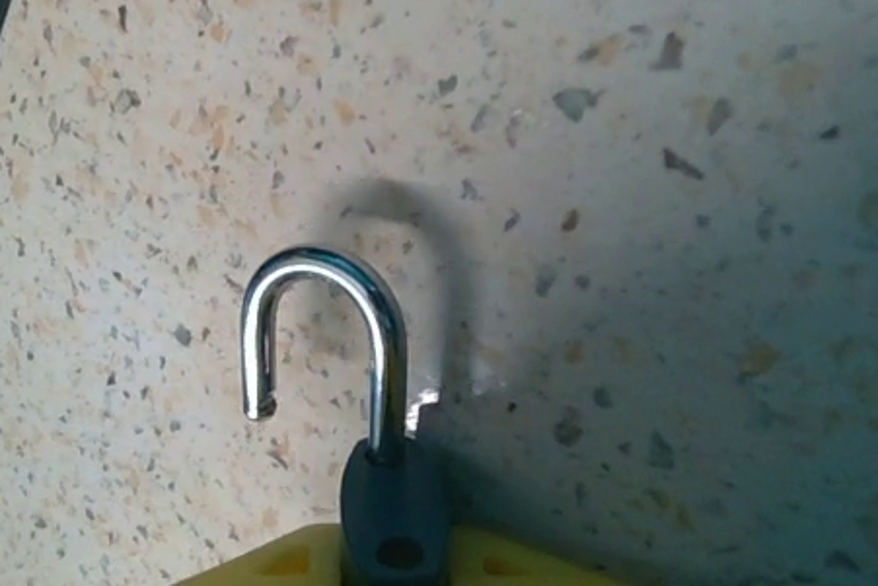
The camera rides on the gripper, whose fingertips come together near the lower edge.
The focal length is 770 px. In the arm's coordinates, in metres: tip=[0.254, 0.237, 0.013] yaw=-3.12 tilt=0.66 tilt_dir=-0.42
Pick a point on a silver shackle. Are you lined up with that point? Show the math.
Silver shackle: at (328, 328)
Going straight down, the gripper lands at: (422, 545)
Error right in the image ≈ -0.014 m
Error up in the image ≈ 0.027 m
Image right, in the arm's axes = (cos(yaw), sin(yaw)) = (cos(-3.12), sin(-3.12)) = (-1.000, -0.022)
Image up, in the arm's axes = (-sin(yaw), cos(yaw)) = (0.022, -1.000)
Move = error right * image right + error up * image up = -0.014 * (-1.000, -0.022) + 0.027 * (0.022, -1.000) = (0.015, -0.027) m
Target = tip + move = (0.254, 0.237) + (0.015, -0.027) = (0.269, 0.210) m
Length of the move = sqrt(0.015^2 + (-0.027)^2) = 0.031 m
Lined up (within 0.02 m)? 0.031 >= 0.02, so no
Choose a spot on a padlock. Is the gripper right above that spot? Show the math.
Padlock: at (386, 555)
Going straight down, the gripper lands at: (422, 545)
Error right in the image ≈ 0.007 m (as if seen from straight overhead; perspective puts the point's pixel left of the landing spot)
Error up in the image ≈ 0.010 m
Image right, in the arm's axes = (cos(yaw), sin(yaw)) = (cos(-3.12), sin(-3.12)) = (-1.000, -0.022)
Image up, in the arm's axes = (-sin(yaw), cos(yaw)) = (0.022, -1.000)
Move = error right * image right + error up * image up = 0.007 * (-1.000, -0.022) + 0.010 * (0.022, -1.000) = (-0.007, -0.010) m
Target = tip + move = (0.254, 0.237) + (-0.007, -0.010) = (0.247, 0.227) m
Length of the move = sqrt((-0.007)^2 + (-0.010)^2) = 0.012 m
Lined up (within 0.02 m)? 0.012 < 0.02, so yes
